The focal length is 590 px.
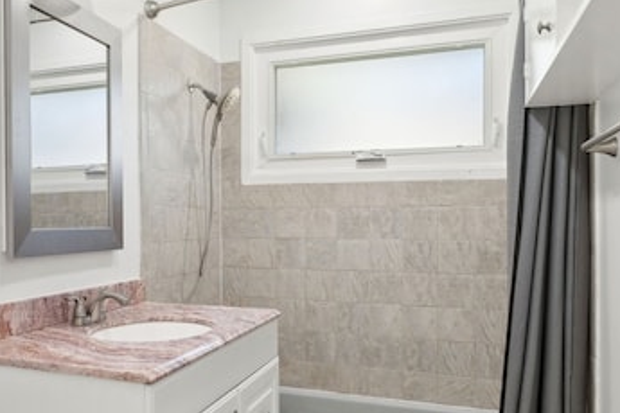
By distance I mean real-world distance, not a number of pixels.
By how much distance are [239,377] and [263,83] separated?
175cm

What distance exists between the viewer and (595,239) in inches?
77.9

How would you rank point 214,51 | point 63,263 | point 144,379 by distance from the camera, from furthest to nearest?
point 214,51, point 63,263, point 144,379

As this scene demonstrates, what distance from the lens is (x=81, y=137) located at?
1.86 m

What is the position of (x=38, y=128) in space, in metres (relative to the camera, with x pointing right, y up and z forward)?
(-0.79, 0.23, 1.63)

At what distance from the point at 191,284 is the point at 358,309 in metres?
0.81

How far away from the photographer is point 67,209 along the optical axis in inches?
70.3

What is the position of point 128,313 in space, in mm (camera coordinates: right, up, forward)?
(-640, -377, 2002)

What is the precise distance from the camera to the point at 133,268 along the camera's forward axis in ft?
7.21

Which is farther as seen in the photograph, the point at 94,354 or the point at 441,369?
the point at 441,369

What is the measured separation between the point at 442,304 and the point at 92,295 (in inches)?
62.9

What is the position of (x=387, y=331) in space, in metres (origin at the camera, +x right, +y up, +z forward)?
(0.35, -0.58, 2.85)

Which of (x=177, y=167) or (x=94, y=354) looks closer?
(x=94, y=354)

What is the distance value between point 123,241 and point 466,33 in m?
1.81

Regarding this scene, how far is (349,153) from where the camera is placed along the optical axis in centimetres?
294

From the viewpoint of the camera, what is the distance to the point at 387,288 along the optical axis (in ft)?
9.33

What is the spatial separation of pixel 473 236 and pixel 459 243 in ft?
0.22

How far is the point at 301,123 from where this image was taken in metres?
3.07

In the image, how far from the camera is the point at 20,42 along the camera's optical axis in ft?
5.08

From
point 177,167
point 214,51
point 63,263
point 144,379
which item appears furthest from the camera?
point 214,51

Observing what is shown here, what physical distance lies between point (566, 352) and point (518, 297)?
0.21m

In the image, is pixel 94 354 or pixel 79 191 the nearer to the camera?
pixel 94 354

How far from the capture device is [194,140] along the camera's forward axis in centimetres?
273
